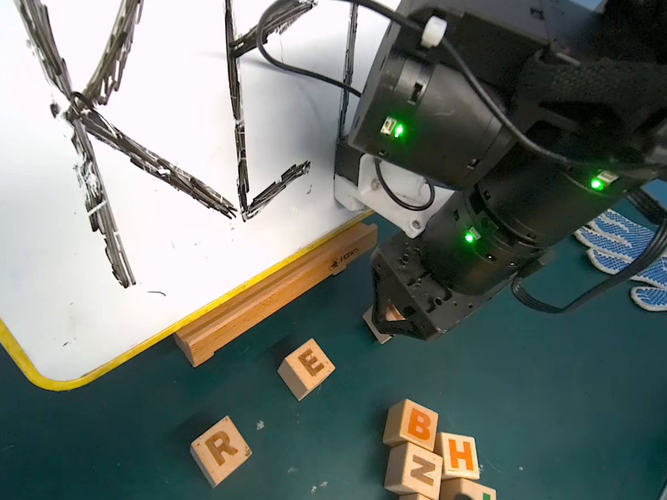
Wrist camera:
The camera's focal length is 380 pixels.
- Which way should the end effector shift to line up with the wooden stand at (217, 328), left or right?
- left
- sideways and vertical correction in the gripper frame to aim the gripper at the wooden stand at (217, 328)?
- 5.1 cm left, 5.7 cm down
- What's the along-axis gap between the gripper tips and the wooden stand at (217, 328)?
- 15.7 cm
